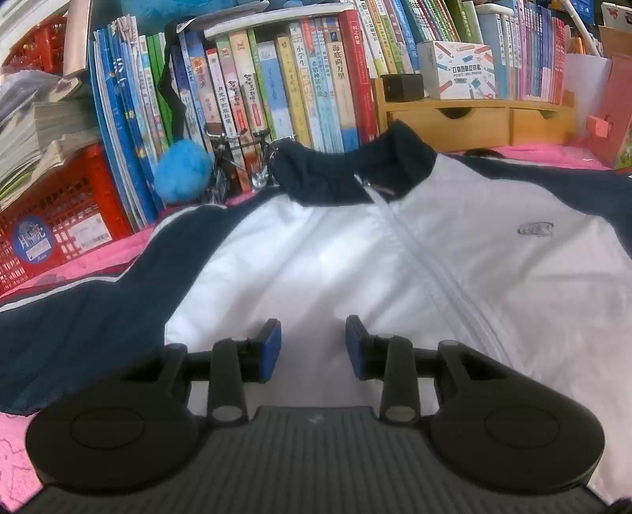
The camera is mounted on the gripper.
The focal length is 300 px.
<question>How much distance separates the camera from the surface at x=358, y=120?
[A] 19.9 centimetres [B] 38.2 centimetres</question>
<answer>[B] 38.2 centimetres</answer>
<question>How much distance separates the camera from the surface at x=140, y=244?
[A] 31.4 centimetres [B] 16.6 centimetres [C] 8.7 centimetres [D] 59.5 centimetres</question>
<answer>[A] 31.4 centimetres</answer>
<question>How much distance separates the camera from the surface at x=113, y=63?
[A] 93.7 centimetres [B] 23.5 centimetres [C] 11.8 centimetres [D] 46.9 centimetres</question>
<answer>[B] 23.5 centimetres</answer>
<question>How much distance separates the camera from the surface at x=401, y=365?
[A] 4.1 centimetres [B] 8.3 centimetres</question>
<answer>[B] 8.3 centimetres</answer>
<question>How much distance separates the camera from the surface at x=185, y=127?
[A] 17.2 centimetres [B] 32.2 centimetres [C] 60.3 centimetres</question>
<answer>[B] 32.2 centimetres</answer>
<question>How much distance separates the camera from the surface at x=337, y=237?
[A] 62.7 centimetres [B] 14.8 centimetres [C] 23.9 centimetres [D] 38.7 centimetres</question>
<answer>[C] 23.9 centimetres</answer>
